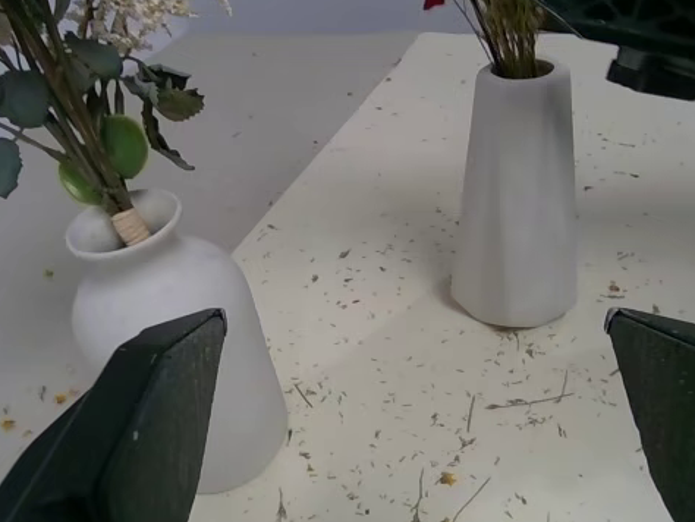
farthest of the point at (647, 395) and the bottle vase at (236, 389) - The bottle vase at (236, 389)
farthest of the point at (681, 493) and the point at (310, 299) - The point at (310, 299)
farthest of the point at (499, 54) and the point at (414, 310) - The point at (414, 310)
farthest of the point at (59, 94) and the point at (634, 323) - The point at (59, 94)
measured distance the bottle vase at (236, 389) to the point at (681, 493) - 0.198 m
